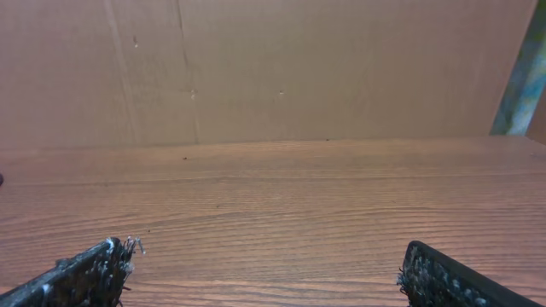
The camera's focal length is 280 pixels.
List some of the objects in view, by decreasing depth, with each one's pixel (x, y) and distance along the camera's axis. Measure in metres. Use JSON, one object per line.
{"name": "brown cardboard panel", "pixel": [60, 82], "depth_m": 0.595}
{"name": "brown cardboard panel", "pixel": [537, 129], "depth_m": 0.594}
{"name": "brown cardboard panel", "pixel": [158, 77], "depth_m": 0.587}
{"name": "brown cardboard panel", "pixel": [263, 70], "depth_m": 0.578}

